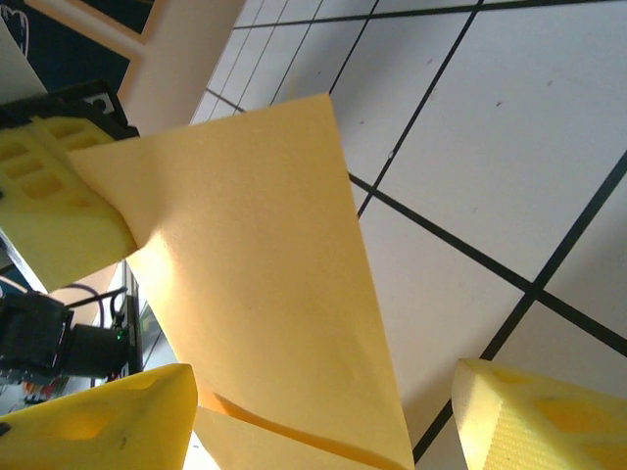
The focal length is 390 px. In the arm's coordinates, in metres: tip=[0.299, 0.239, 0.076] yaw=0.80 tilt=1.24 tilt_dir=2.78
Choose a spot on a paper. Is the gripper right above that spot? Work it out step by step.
Paper: at (251, 269)
Going straight down, the gripper lands at: (335, 384)
Offset right in the image ≈ 0.002 m
Offset up in the image ≈ 0.023 m
Image right, in the arm's axes = (cos(yaw), sin(yaw)) = (cos(0.80), sin(0.80)) = (0.697, 0.717)
Image up, in the arm's axes = (-sin(yaw), cos(yaw)) = (-0.717, 0.697)
Move = offset right × image right + offset up × image up = 0.002 × (0.697, 0.717) + 0.023 × (-0.717, 0.697) = (-0.015, 0.017) m
New position = tip + move = (0.299, 0.239) + (-0.015, 0.017) = (0.284, 0.256) m
Length of the move = √((-0.015)² + 0.017²) = 0.023 m
Lined up (within 0.02 m)? 0.023 ≥ 0.02, so no
